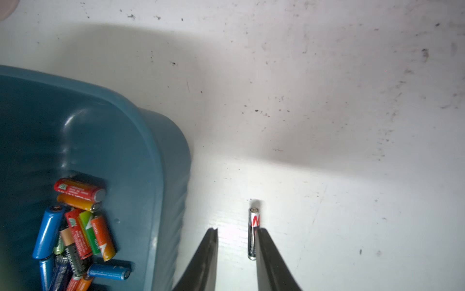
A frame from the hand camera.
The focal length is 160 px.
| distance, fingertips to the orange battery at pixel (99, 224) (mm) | 156 |
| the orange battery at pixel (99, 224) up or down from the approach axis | down |
